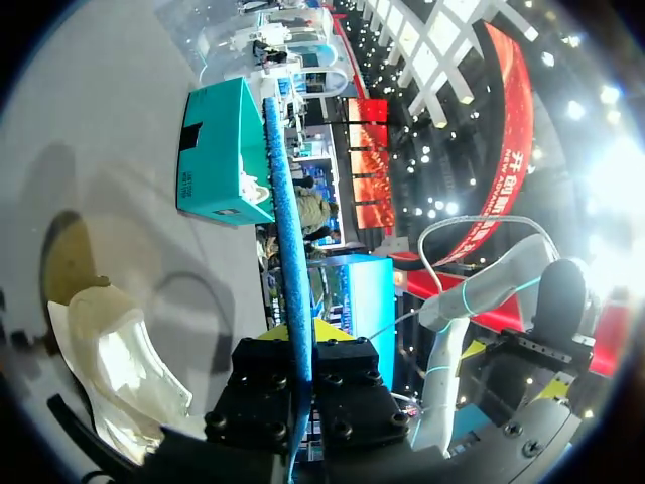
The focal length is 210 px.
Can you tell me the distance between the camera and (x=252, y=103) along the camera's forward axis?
460 mm

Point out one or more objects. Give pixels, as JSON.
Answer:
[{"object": "insole", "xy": [289, 232]}, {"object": "shoe", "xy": [121, 363]}]

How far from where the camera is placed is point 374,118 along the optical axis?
20.965 ft

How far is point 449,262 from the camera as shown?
4873 mm

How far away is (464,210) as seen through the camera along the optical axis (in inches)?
161.44

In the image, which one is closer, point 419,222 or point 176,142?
point 176,142

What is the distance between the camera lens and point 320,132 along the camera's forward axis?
6622 mm

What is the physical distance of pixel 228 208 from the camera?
0.420 m

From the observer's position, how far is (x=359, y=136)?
6.579 metres

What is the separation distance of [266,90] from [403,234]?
19.632 ft

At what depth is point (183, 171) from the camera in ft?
1.144

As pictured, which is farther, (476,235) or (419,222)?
(419,222)

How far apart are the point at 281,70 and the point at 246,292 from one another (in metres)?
5.593

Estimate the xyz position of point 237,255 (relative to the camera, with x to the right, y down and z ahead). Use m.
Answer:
(-0.267, 0.048, 0.695)

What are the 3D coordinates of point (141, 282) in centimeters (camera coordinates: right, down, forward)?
(-25.8, 6.1, 23.4)

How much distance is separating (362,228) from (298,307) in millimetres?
7013

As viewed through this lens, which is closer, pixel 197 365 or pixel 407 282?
pixel 197 365

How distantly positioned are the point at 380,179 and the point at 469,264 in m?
3.979
